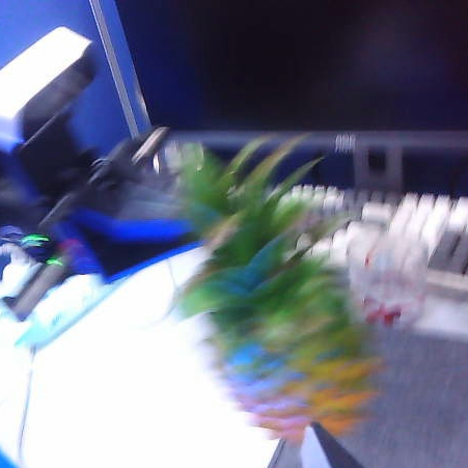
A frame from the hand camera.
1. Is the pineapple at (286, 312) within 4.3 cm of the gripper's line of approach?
No
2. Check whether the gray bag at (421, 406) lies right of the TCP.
Yes
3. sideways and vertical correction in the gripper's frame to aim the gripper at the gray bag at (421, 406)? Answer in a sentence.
The alignment correction needed for the gray bag at (421, 406) in the tool frame is 22.6 cm right and 25.3 cm down.
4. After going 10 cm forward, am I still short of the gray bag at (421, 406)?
Yes
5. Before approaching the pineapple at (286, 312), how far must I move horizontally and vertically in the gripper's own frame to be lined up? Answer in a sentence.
Aligning the claw with the pineapple at (286, 312) in gripper coordinates takes 6.7 cm right and 7.2 cm down.
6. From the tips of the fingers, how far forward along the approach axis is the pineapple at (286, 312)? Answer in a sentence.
Ignoring sideways offset, the pineapple at (286, 312) is ahead of the fingertips along the gripper's axis by 12.7 cm.
